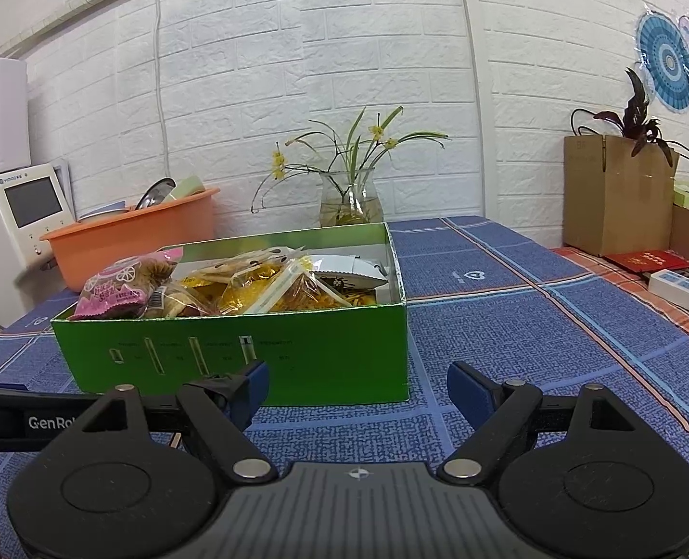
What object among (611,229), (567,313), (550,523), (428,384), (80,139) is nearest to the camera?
(550,523)

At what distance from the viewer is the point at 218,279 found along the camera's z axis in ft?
0.910

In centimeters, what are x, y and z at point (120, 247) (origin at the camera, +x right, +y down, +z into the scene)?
(-34.2, -4.7, 46.9)

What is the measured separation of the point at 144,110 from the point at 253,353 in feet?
2.333

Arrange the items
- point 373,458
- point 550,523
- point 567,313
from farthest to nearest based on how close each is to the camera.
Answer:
point 567,313 > point 373,458 > point 550,523

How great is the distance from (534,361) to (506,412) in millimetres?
192

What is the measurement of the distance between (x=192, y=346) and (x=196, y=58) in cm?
67.8

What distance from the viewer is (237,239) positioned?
40.3 cm

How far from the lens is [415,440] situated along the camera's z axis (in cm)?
18.4

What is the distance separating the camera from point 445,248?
1.694 feet

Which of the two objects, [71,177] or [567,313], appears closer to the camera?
[567,313]

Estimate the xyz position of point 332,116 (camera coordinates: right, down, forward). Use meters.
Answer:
(-0.027, -0.324, 0.661)

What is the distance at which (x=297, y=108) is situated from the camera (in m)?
0.654

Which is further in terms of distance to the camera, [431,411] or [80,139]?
[80,139]

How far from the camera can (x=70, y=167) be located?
2.186 ft

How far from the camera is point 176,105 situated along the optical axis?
2.098ft

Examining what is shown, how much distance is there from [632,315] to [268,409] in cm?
32.8

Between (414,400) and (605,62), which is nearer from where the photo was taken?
(414,400)

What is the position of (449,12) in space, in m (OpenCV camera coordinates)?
(0.213, -0.563, 0.578)

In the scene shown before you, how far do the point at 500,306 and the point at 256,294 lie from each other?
0.745ft

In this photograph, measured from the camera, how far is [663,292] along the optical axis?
408 mm

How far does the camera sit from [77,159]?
0.661 meters

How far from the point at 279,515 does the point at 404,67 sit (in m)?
0.754
